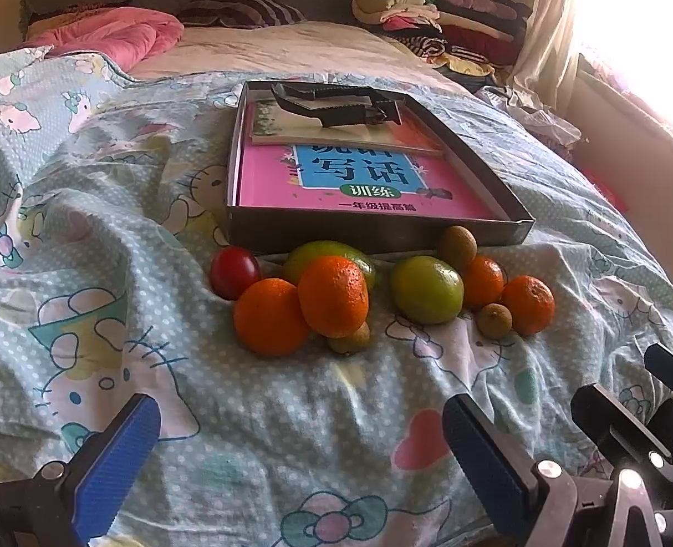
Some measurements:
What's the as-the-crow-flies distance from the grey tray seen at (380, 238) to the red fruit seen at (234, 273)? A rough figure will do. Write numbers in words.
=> Nine centimetres.
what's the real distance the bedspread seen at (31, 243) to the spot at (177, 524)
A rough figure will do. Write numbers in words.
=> Twenty-five centimetres.
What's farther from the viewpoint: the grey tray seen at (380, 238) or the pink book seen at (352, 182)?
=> The pink book.
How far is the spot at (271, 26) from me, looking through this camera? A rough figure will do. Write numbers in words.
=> One hundred twenty-two centimetres.
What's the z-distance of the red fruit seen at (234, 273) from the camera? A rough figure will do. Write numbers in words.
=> Eighteen centimetres.
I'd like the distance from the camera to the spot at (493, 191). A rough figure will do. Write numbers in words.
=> Twenty-eight centimetres.
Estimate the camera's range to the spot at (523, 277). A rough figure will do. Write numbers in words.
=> Twenty-two centimetres.
